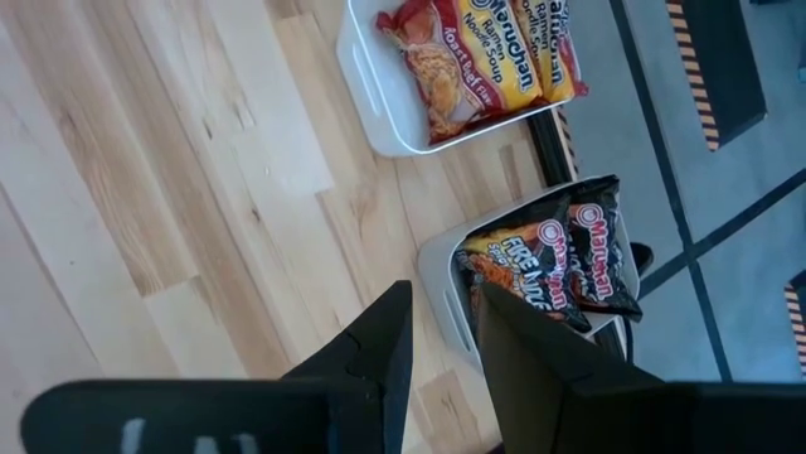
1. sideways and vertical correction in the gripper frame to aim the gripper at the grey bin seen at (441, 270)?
right: 18 millimeters, down: 100 millimeters
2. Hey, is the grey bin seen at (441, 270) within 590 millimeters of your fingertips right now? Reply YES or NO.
YES
